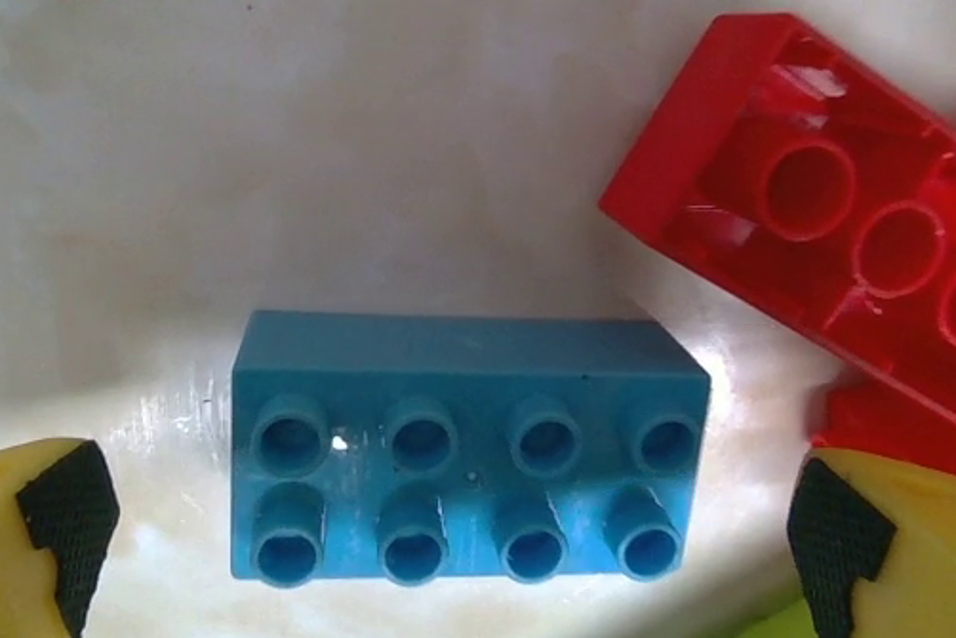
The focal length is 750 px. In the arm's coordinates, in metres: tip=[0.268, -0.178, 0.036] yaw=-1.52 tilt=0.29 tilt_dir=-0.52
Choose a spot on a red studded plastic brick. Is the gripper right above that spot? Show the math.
Red studded plastic brick: pixel (787, 174)
Spot straight below the gripper: (446, 471)
Gap right in the image: about 0.045 m
Gap up in the image: about 0.037 m
Image right, in the arm's axes = (cos(yaw), sin(yaw)) = (cos(-1.52), sin(-1.52)) = (0.051, -0.999)
Image up, in the arm's axes = (-sin(yaw), cos(yaw)) = (0.999, 0.051)
Move = gap right * image right + gap up * image up = 0.045 * (0.051, -0.999) + 0.037 * (0.999, 0.051) = (0.039, -0.043) m
Goal = tip + move = (0.268, -0.178) + (0.039, -0.043) = (0.307, -0.221) m
Length of the move = sqrt(0.039^2 + (-0.043)^2) = 0.058 m
Lined up (within 0.02 m)? 0.058 >= 0.02, so no
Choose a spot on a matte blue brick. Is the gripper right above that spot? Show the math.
Matte blue brick: pixel (410, 450)
Spot straight below the gripper: (446, 471)
Gap right in the image: about -0.004 m
Gap up in the image: about 0.002 m
Image right, in the arm's axes = (cos(yaw), sin(yaw)) = (cos(-1.52), sin(-1.52)) = (0.051, -0.999)
Image up, in the arm's axes = (-sin(yaw), cos(yaw)) = (0.999, 0.051)
Move = gap right * image right + gap up * image up = -0.004 * (0.051, -0.999) + 0.002 * (0.999, 0.051) = (0.002, 0.004) m
Goal = tip + move = (0.268, -0.178) + (0.002, 0.004) = (0.270, -0.174) m
Length of the move = sqrt(0.002^2 + 0.004^2) = 0.004 m
Lined up (within 0.02 m)? 0.004 < 0.02, so yes
